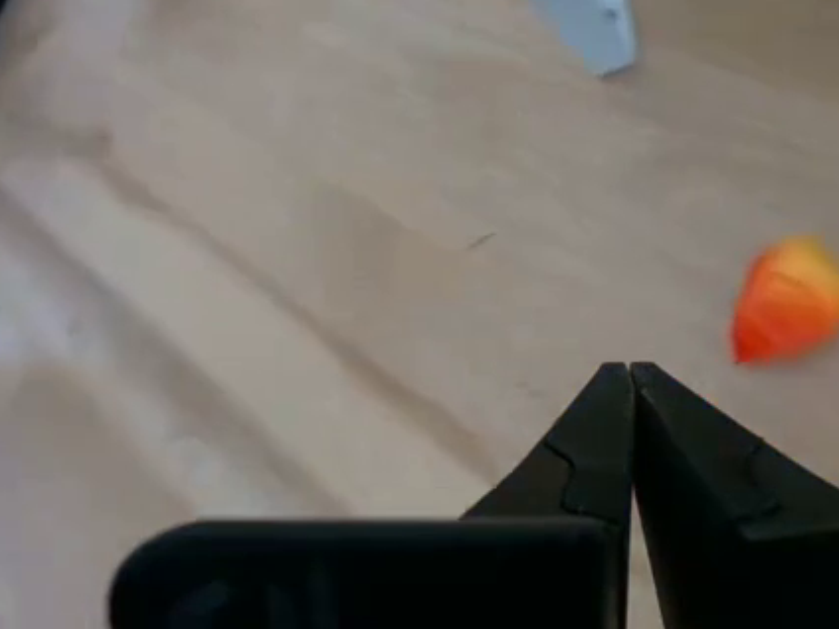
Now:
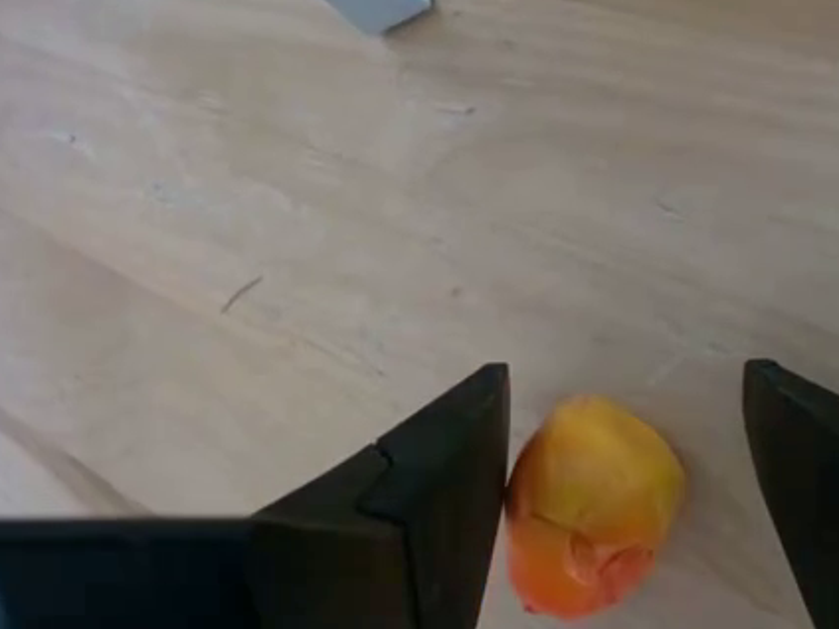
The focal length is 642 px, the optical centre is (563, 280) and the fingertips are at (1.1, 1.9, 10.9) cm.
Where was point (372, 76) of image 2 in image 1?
[590, 103]
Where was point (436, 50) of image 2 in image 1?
[636, 91]
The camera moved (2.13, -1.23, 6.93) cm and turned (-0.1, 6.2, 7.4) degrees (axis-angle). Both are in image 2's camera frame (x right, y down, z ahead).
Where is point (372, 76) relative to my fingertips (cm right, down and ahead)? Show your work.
Match in image 1: (590, 103)
Lens distortion: small
With the camera's turn undone = (590, 103) rotated by (0.1, -6.2, -7.4) degrees = (497, 104)
Shift in x = 497 - 372 = 125 px
Pixels from centre = 497 - 563 = -66 px
Depth = (focal length * move right - pixels from centre * move ahead) / shift = (642 * 2.13 - (-66) * 6.93) / 125 = (1367.46 - (-457.38)) / 125 = 1824.84 / 125 = 14.6 cm
Right of the camera = (x - centre x) * depth / focal length = (372 - 563) * 14.6 / 642 = -4.3 cm
Down from the camera = (y - centre y) * depth / focal length = (76 - 280) * 14.6 / 642 = -4.6 cm
From the fingertips = (right, down, depth) - fingertips = (-4.3, -4.6, 14.6) - (1.1, 1.9, 10.9) = (-5.4, -6.5, 3.7) cm
Between the fingers? no
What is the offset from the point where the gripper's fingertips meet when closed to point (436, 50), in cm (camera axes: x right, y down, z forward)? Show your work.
Match in image 1: (636, 91)
Lens distortion: small
With the camera's turn undone = (636, 91) rotated by (0.1, -6.2, -7.4) degrees = (542, 87)
Shift in x = 542 - 436 = 106 px
Pixels from centre = 542 - 563 = -21 px
Depth = (focal length * move right - pixels from centre * move ahead) / shift = (642 * 2.13 - (-21) * 6.93) / 106 = (1367.46 - (-145.53)) / 106 = 1512.99 / 106 = 14.3 cm
Right of the camera = (x - centre x) * depth / focal length = (436 - 563) * 14.3 / 642 = -2.8 cm
Down from the camera = (y - centre y) * depth / focal length = (50 - 280) * 14.3 / 642 = -5.1 cm
From the fingertips = (right, down, depth) - fingertips = (-2.8, -5.1, 14.3) - (1.1, 1.9, 10.9) = (-3.9, -7.0, 3.4) cm
Between the fingers? no
